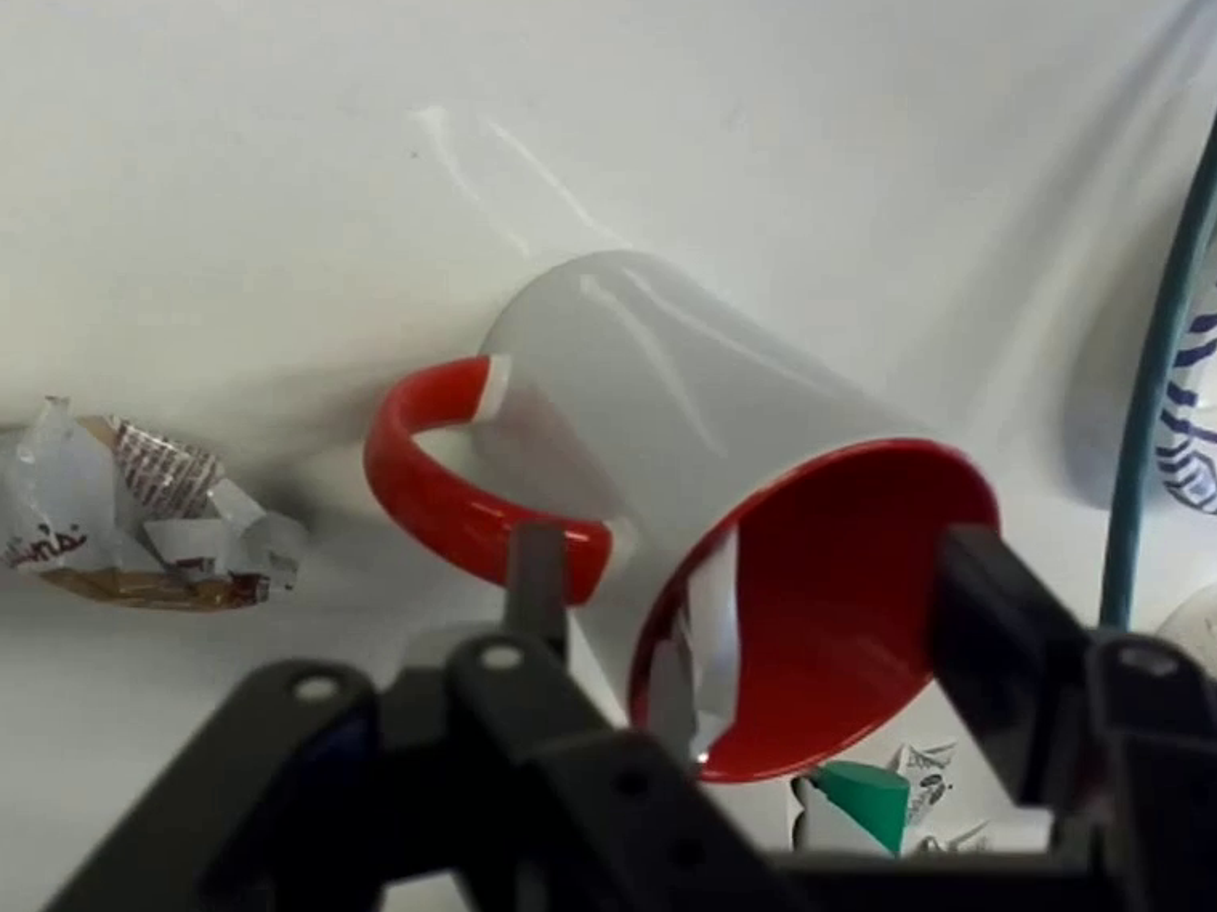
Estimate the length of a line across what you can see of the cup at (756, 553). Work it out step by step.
Actual span: about 13.3 cm
Edges: (492, 330), (918, 690)
Span in the image = sqrt((918 - 492)^2 + (690 - 330)^2) = 558 px
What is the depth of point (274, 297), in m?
0.28
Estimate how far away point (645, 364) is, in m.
0.26
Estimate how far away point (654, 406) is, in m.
0.25
